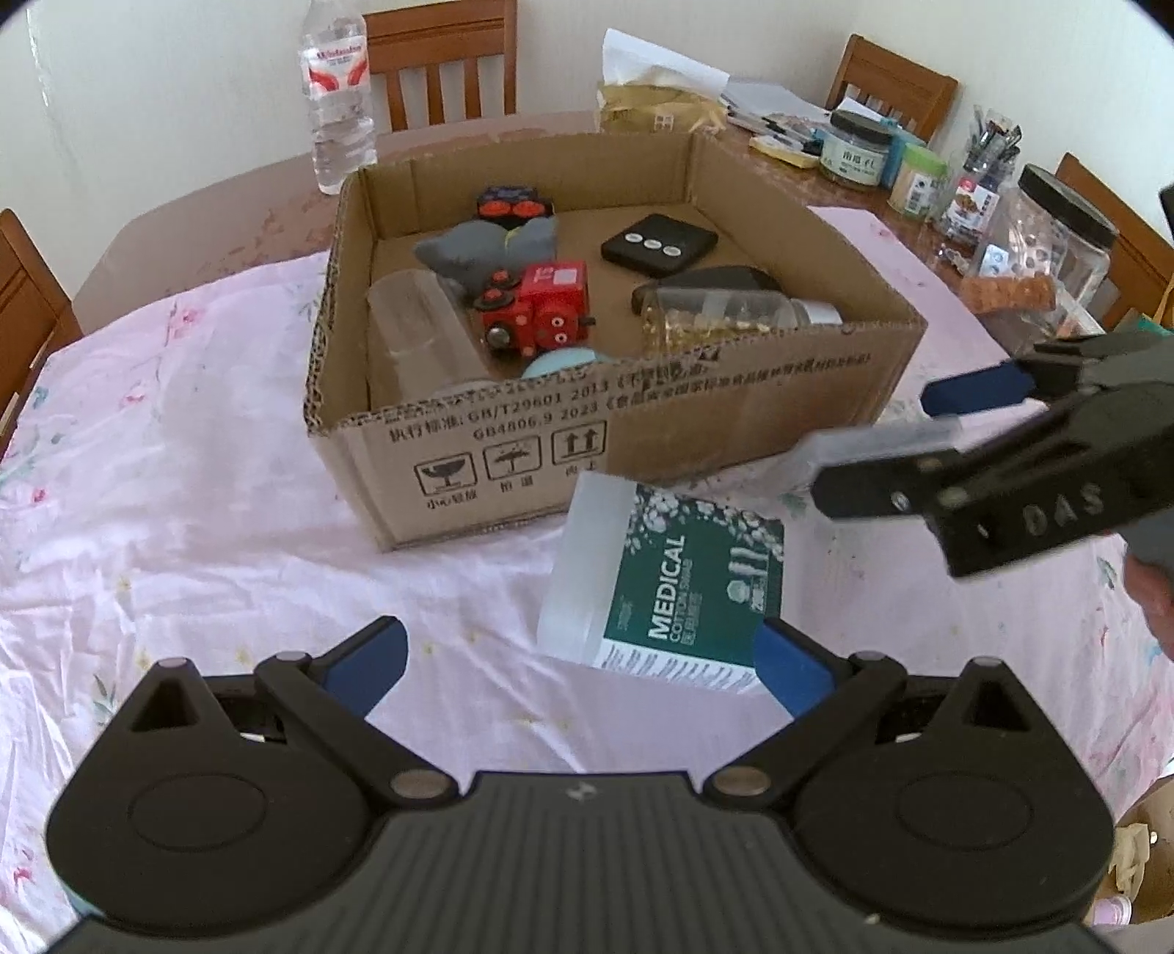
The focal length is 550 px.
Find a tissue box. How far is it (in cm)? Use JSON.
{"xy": [625, 107], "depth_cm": 43.4}
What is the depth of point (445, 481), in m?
0.186
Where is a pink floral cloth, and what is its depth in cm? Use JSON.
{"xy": [173, 514], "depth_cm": 21.3}
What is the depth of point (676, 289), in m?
0.225
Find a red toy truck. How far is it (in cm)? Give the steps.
Location: (536, 312)
Opposite edges: (482, 318), (588, 302)
Apparent size = √((588 - 482)² + (318 - 302)²) = 107 px
Real size ≈ 4.7 cm
Distance from the camera = focal length × real size / apparent size = 550 × 4.7 / 107 = 24.2 cm
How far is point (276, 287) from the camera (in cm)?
31.6
